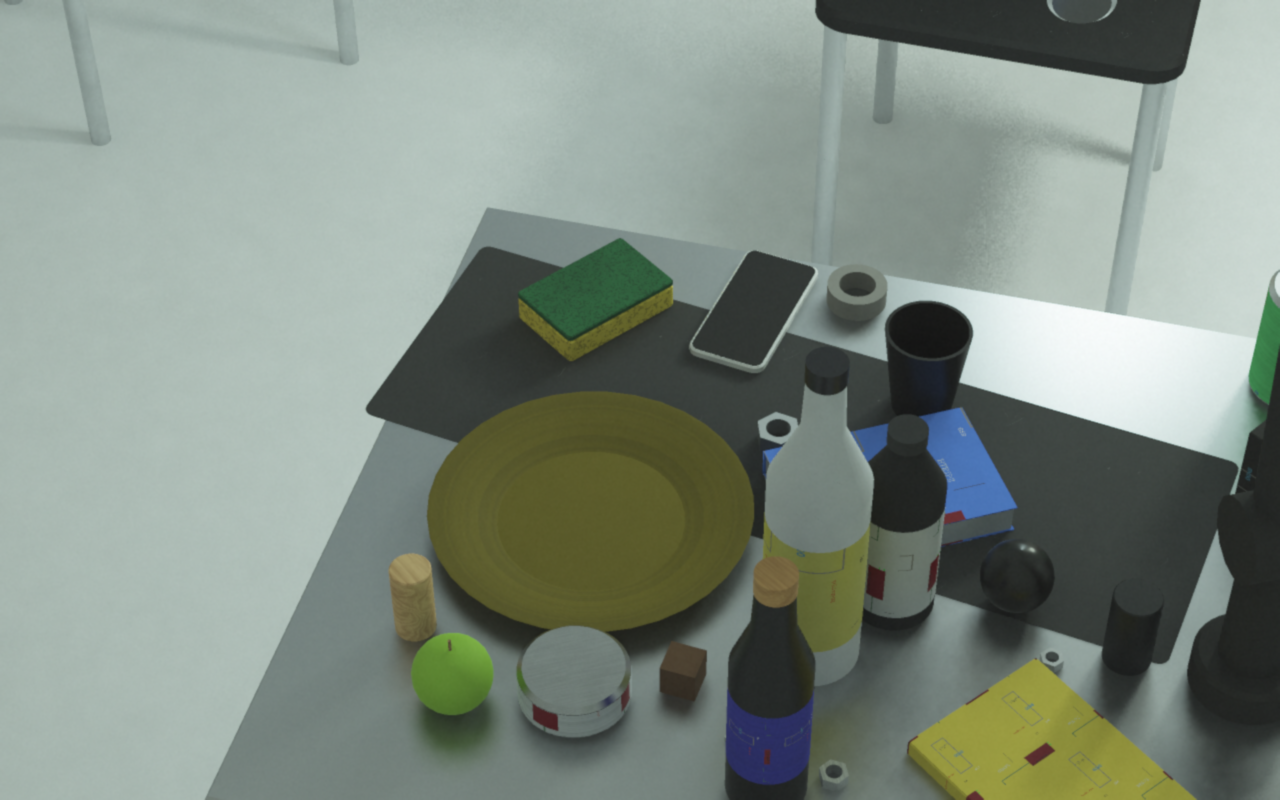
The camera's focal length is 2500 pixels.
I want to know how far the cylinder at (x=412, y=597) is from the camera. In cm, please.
Its depth is about 187 cm.
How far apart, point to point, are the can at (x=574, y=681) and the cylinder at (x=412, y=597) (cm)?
It comes to 14 cm.
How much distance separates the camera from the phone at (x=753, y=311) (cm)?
It's about 215 cm away.
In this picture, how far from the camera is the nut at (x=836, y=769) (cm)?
181 cm from the camera.
